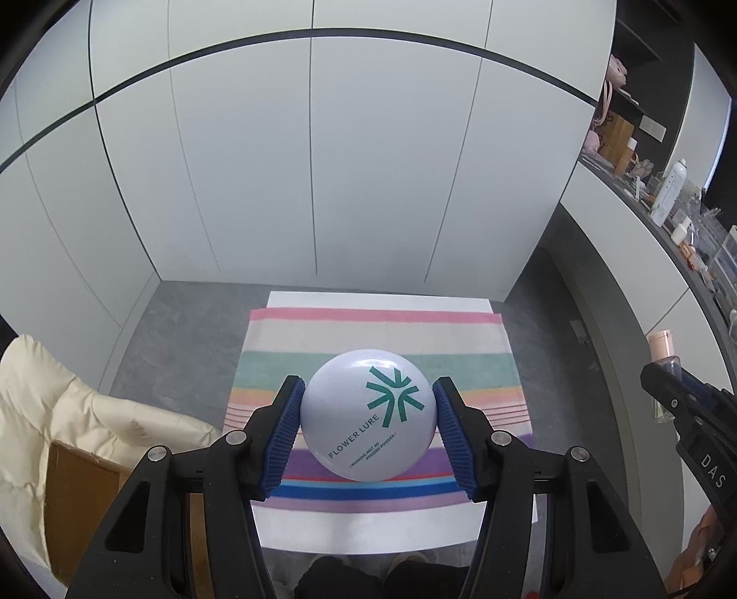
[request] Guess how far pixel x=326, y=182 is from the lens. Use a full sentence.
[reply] The camera sees pixel x=326, y=182 at a depth of 856 millimeters.
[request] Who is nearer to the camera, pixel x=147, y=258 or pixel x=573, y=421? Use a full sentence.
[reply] In the depth comparison of pixel x=147, y=258 and pixel x=573, y=421, the closer one is pixel x=573, y=421.
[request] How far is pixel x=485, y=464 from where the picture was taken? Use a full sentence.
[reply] Pixel x=485, y=464 lies at roughly 68 millimeters from the camera.
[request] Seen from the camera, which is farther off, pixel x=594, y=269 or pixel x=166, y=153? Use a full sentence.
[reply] As for pixel x=594, y=269 and pixel x=166, y=153, the farther away is pixel x=594, y=269.
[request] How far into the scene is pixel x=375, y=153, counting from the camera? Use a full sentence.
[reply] Pixel x=375, y=153 appears at a camera distance of 772 millimeters.
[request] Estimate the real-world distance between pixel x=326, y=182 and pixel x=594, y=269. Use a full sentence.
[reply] The estimated distance from pixel x=594, y=269 to pixel x=326, y=182 is 1463 millimeters.
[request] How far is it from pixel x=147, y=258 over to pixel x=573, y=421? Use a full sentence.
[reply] The estimated distance from pixel x=573, y=421 to pixel x=147, y=258 is 2135 millimeters.
